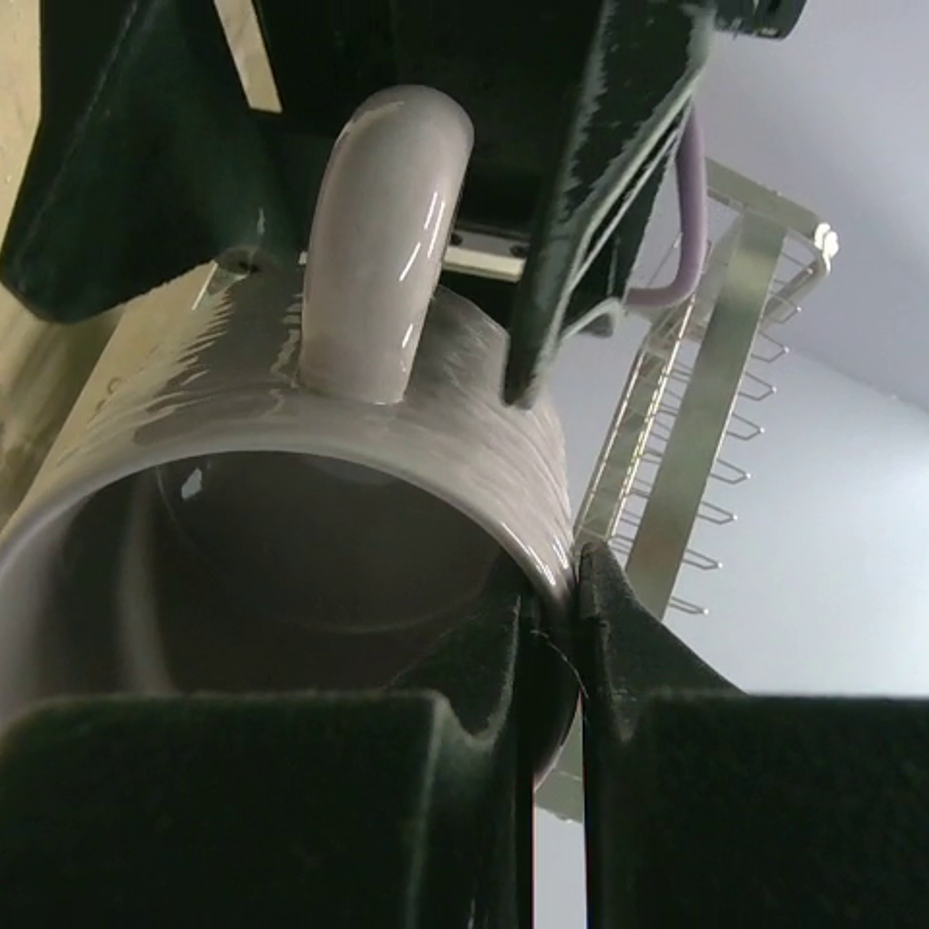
> To place the dish rack located at [695, 388] at the mug, which direction across the image would it travel, left or right?
left
> What depth direction, closer to the camera or farther from it, takes the handle to the dish rack located at [695, 388]?
farther
> Horizontal position check: is the handle right or left of the dish rack located at [695, 388] in the image?
left
> If the robot picked up the handle and set it down at the mug, would the object move farther from the camera or closer to the camera?
farther
> In the image, should the handle move up or down to reach the mug?
down
